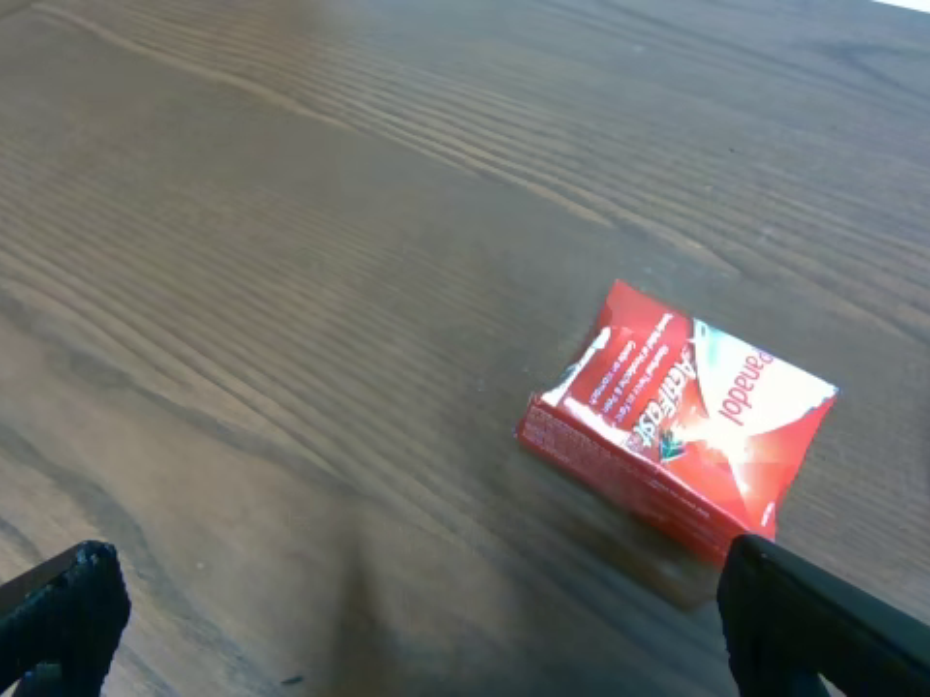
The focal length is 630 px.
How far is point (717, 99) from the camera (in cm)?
37.9
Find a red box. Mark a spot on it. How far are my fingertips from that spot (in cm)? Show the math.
Where the fingertips would meet: at (400, 571), depth ≈ 9.5 cm
Red box: at (677, 419), depth ≈ 20.3 cm
Forward = object depth - fingertip depth = 20.3 - 9.5 = 10.8 cm
Right of the fingertips ≈ 8.8 cm
Down from the fingertips ≈ -1.1 cm
Distance = √(forward² + right² + down²) = √(10.8² + 8.8² + (-1.1)²) = 14.0 cm
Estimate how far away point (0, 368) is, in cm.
25.6
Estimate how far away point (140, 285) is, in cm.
28.4
